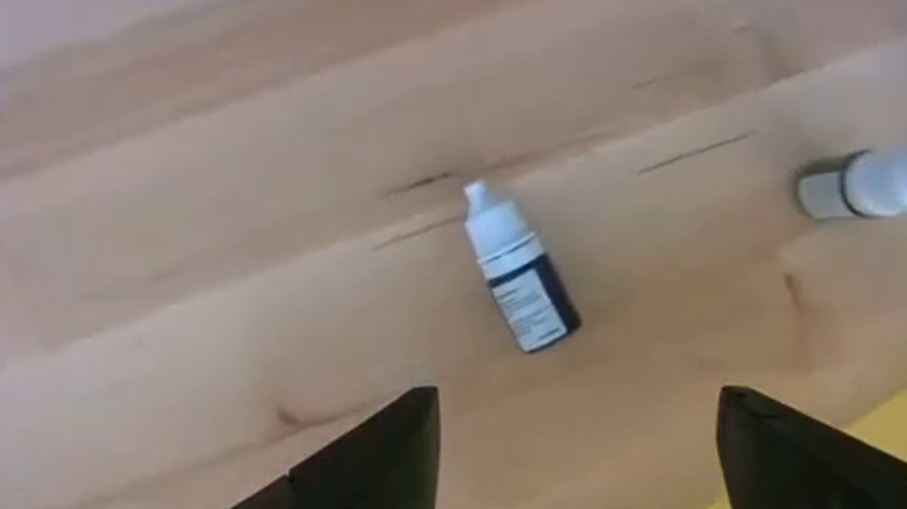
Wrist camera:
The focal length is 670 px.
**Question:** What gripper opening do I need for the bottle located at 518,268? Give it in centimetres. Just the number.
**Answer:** 1.8

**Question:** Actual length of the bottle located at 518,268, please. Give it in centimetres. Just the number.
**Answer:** 4.8

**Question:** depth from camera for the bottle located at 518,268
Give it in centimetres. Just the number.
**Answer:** 17.8

